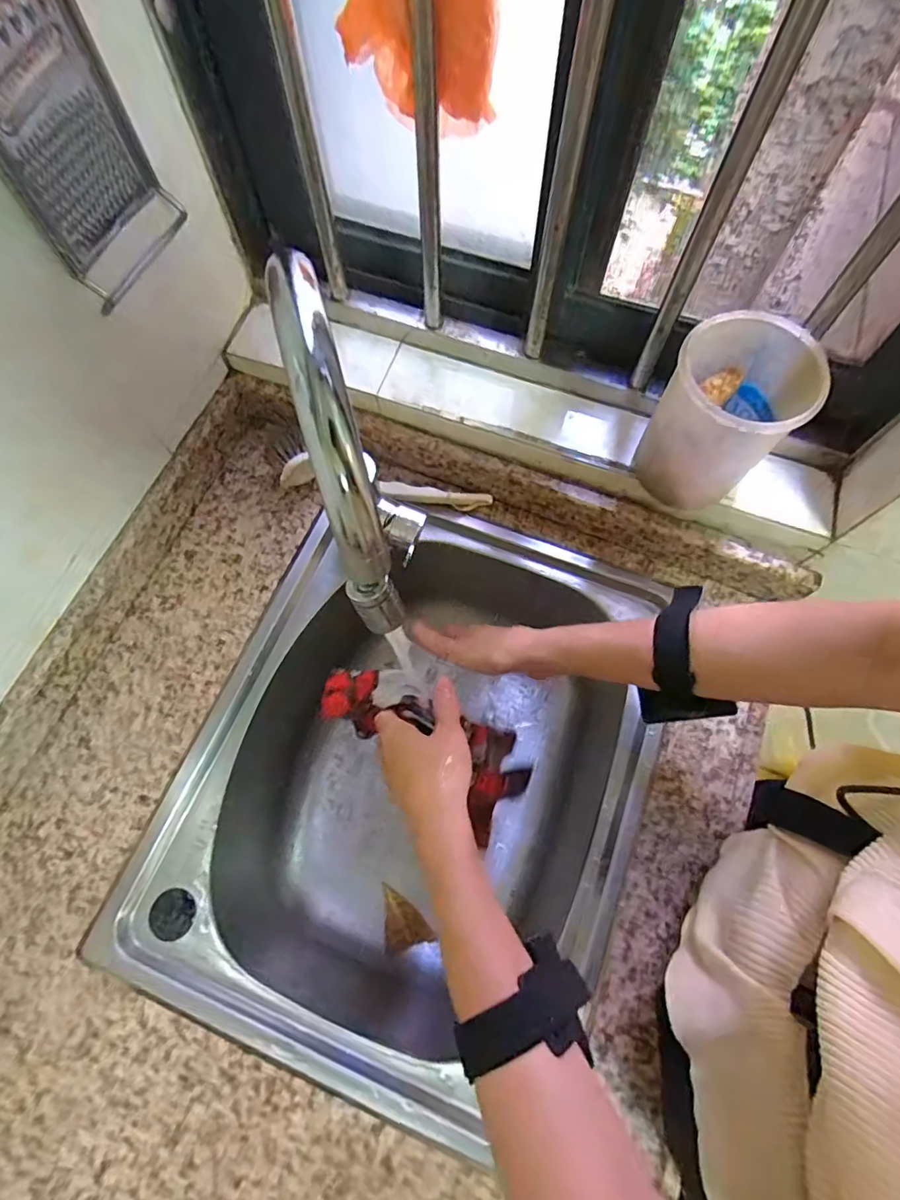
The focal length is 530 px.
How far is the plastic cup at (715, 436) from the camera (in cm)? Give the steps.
Edge pixels: (638, 480), (805, 329)
Real size ≈ 17.9 cm
Size in the image = √((805 - 638)² + (480 - 329)²) = 225 px
Distance = focal length · real size / size in the image = 530 · 17.9 / 225 = 42.2 cm
